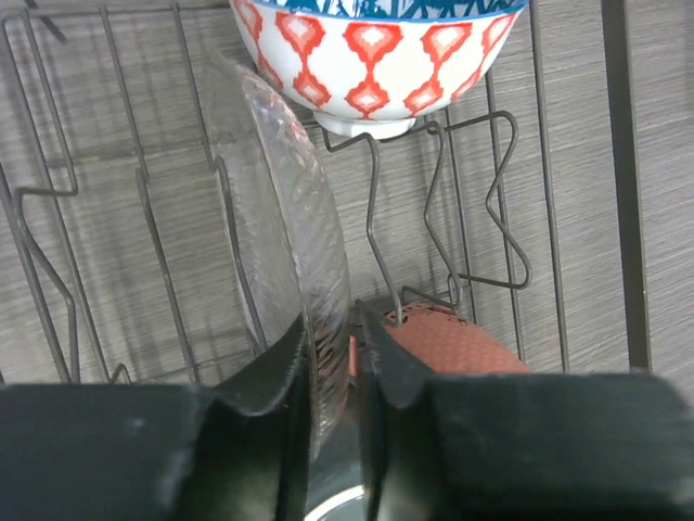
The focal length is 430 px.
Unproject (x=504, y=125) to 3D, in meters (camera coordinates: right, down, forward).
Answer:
(0.103, -0.090, 0.279)

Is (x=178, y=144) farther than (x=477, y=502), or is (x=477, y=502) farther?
(x=178, y=144)

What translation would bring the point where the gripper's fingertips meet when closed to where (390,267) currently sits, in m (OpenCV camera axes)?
(0.030, -0.015, 0.116)

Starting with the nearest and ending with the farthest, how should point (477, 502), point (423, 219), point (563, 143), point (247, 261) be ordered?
point (477, 502), point (247, 261), point (423, 219), point (563, 143)

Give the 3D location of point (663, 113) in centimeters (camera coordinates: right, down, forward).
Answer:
(23.8, -11.3, 31.8)

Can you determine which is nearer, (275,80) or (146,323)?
(275,80)

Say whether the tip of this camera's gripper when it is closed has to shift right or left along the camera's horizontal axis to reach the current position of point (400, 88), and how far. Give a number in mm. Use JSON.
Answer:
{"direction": "right", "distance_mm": 21}

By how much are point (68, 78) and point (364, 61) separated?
0.519 feet

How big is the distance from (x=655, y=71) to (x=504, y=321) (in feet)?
0.713

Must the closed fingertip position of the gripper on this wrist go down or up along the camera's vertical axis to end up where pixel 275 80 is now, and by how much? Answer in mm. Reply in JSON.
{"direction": "up", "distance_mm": 87}

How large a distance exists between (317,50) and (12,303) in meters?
0.192

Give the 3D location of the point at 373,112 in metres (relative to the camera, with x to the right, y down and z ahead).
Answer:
(0.009, -0.055, 0.155)

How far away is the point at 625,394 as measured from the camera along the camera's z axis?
0.034m

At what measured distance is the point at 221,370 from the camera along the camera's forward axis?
242 mm

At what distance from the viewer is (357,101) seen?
0.150m

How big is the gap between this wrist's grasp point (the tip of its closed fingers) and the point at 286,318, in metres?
0.032

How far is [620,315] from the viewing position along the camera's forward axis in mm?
329

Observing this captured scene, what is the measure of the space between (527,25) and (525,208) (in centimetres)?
11.9

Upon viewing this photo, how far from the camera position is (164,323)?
229 millimetres

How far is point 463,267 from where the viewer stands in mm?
282

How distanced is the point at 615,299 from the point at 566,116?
14.4 cm

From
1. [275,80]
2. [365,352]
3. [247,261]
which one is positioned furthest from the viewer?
[247,261]

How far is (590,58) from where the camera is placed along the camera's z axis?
0.959 feet

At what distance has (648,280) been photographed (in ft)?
1.094

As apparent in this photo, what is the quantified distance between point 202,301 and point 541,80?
0.838 ft

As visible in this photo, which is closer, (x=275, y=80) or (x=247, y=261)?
(x=275, y=80)

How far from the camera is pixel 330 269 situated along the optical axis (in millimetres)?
127
